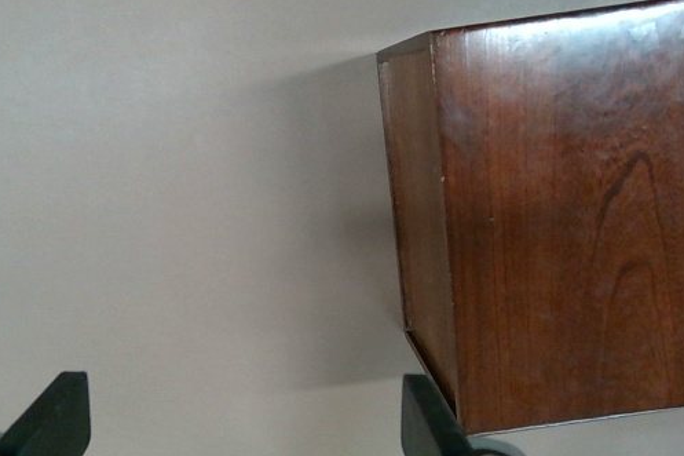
- wrist-cam TCP alignment to the box at (577, 222) (inches; count right and up as positive): (9.9, 0.8)
- the box at (577, 222) axial distance ahead of gripper (inches): 10.5
